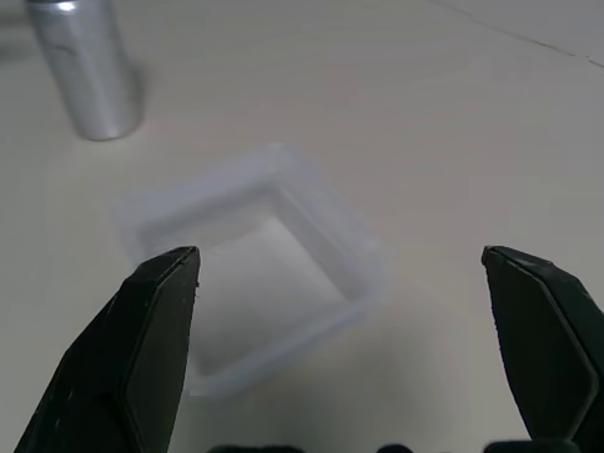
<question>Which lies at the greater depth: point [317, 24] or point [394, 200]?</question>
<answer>Point [317, 24]</answer>
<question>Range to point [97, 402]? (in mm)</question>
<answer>Approx. 74 millimetres</answer>
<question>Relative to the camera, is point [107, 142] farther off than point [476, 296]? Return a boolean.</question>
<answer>True</answer>
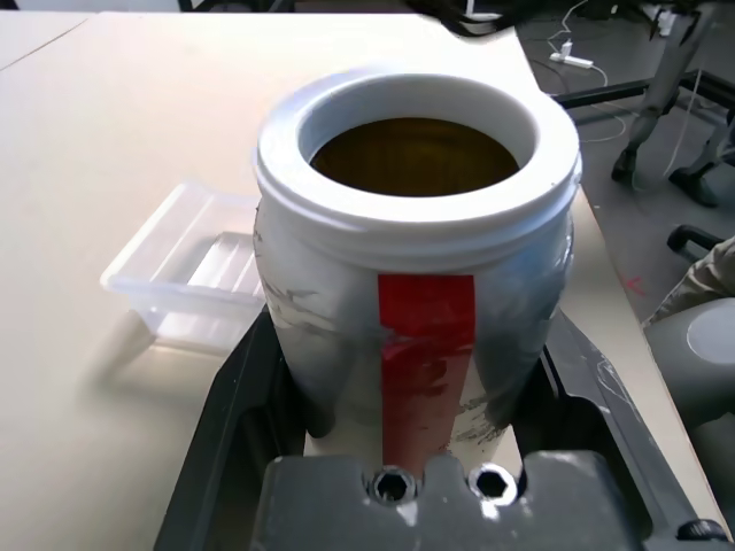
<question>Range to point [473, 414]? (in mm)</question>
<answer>Approx. 89 millimetres</answer>
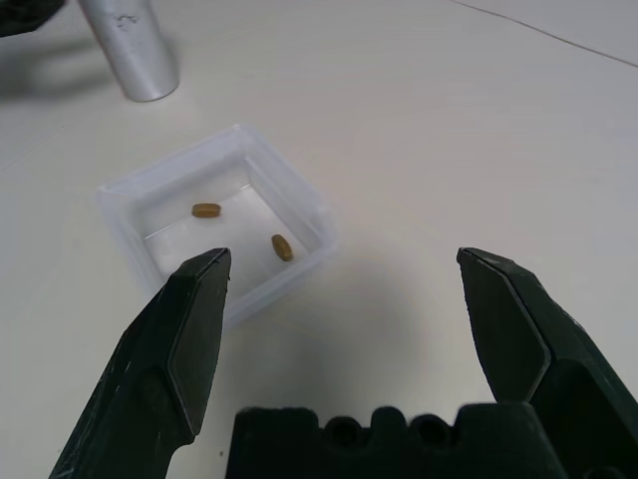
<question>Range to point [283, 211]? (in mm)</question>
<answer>Approx. 262 millimetres</answer>
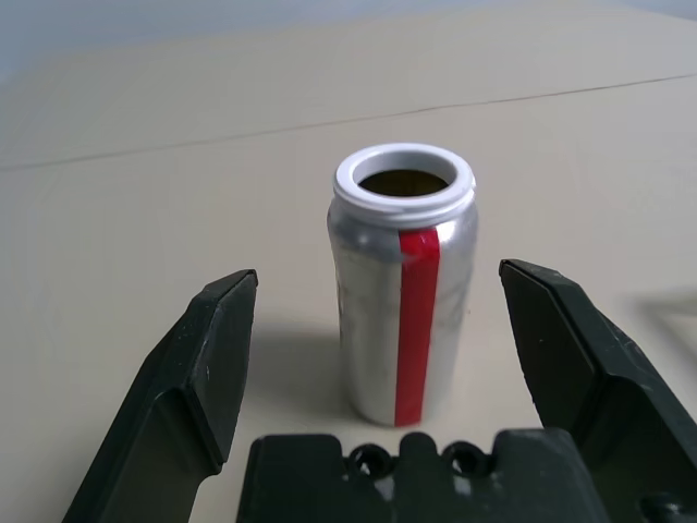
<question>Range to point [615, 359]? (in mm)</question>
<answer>Approx. 76 millimetres</answer>
